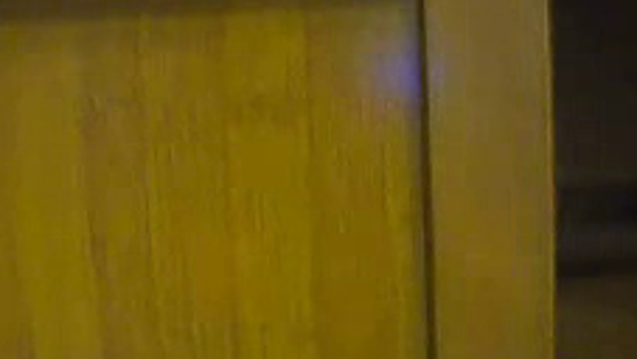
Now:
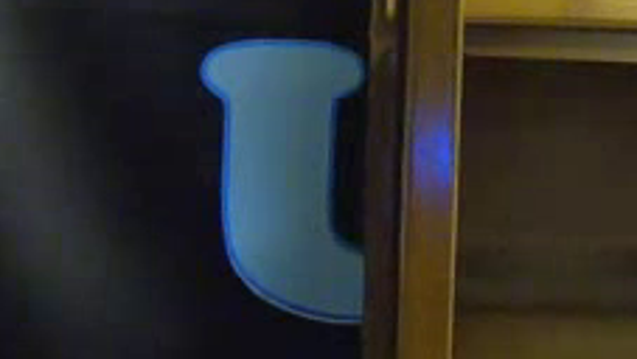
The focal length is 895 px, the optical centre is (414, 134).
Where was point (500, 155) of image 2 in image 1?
hidden
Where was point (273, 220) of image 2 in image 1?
out of view
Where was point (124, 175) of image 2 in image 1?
out of view
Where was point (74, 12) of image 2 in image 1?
out of view
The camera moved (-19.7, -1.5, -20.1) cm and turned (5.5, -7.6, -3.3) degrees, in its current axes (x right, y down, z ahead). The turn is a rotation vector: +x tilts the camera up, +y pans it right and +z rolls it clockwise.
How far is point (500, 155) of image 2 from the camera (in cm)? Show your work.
Match in image 1: hidden, so can't triangulate
Depth by eye ~ 75.6 cm
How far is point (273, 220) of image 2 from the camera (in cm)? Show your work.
Match in image 1: out of view, so can't triangulate
Depth by eye ~ 83.4 cm
